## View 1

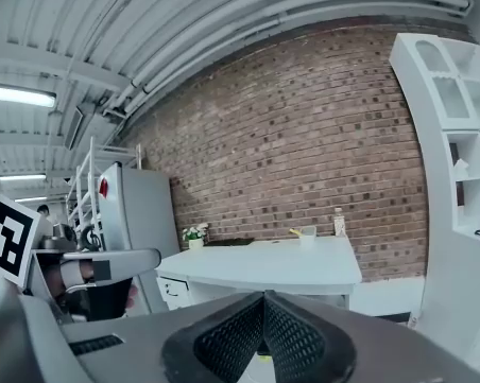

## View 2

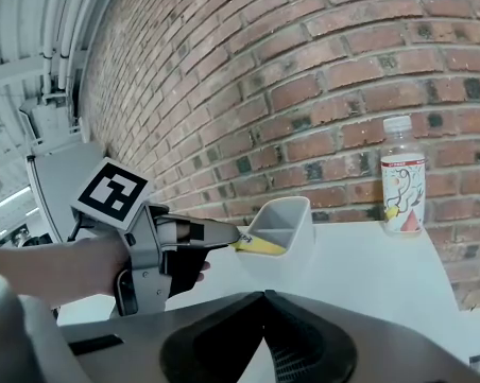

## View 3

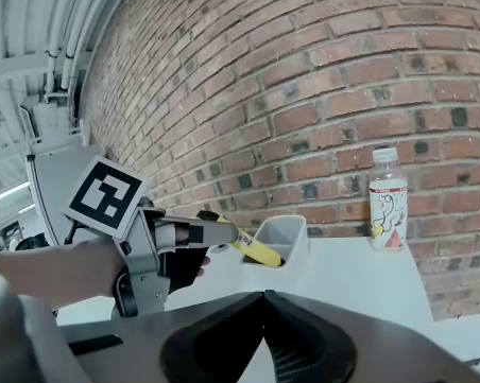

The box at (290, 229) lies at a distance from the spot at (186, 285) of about 8 inches.
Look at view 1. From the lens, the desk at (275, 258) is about 29 inches away.
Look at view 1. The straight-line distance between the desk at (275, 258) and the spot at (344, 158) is 30 inches.
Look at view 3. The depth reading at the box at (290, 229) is 12 inches.
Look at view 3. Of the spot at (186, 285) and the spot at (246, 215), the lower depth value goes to the spot at (186, 285).
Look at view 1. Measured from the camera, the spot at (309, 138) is 40 inches away.
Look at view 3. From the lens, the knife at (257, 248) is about 9 inches away.
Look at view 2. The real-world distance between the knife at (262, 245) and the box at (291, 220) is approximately 3 inches.
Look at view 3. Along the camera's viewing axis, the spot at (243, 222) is 20 inches out.
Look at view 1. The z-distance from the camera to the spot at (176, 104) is 67 inches.
